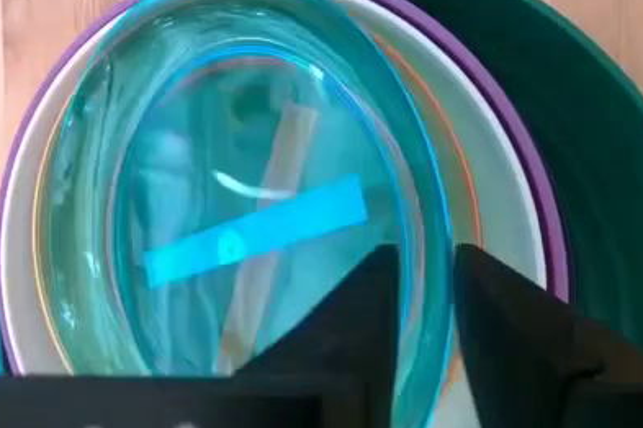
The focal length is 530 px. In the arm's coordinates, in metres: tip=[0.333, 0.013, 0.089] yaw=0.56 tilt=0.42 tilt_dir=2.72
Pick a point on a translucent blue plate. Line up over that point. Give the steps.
Translucent blue plate: at (244, 196)
Where the gripper would land: (450, 253)
Offset right in the picture ~ -0.070 m
Offset up in the picture ~ 0.015 m
Picture right, in the arm's axes = (cos(yaw), sin(yaw)) = (cos(0.56), sin(0.56)) = (0.847, 0.531)
Picture up, in the arm's axes = (-sin(yaw), cos(yaw)) = (-0.531, 0.847)
Move = offset right * picture right + offset up * picture up = -0.070 * (0.847, 0.531) + 0.015 * (-0.531, 0.847) = (-0.067, -0.024) m
Goal = tip + move = (0.333, 0.013) + (-0.067, -0.024) = (0.266, -0.011) m
Distance to move = sqrt((-0.067)**2 + (-0.024)**2) = 0.071 m
Lined up before moving (within 0.02 m)? 0.071 >= 0.02, so no
